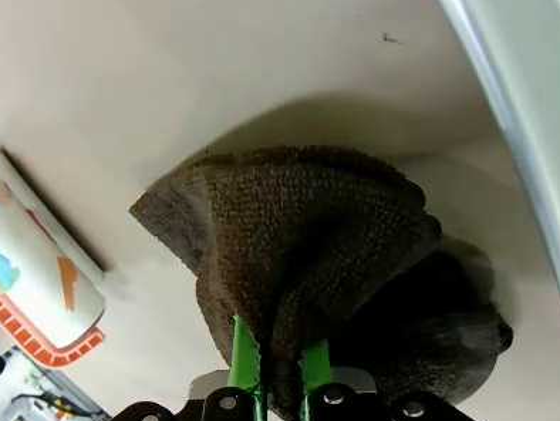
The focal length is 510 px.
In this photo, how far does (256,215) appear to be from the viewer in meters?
0.128

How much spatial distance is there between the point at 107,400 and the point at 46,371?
1.424 m

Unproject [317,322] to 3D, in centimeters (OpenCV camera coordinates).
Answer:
(0.9, 2.7, 12.5)

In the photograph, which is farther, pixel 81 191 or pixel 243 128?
pixel 81 191

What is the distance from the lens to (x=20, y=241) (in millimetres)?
278

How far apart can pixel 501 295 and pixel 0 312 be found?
284 mm

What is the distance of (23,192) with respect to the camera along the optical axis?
0.291 metres

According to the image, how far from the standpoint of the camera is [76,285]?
0.980 feet

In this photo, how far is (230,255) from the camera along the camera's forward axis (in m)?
0.130

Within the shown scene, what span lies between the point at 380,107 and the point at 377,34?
22mm

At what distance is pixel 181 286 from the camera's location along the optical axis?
0.283 metres

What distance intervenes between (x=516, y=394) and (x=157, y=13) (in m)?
0.206

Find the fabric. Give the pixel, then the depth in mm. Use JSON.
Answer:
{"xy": [306, 251], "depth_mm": 128}

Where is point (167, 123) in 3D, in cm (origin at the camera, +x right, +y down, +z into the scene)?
(-4.4, -3.4, 19.4)

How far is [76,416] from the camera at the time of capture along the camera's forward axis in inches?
82.10

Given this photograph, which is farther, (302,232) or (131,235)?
(131,235)

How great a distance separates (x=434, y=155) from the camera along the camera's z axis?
0.466ft

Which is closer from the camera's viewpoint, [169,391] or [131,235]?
[131,235]
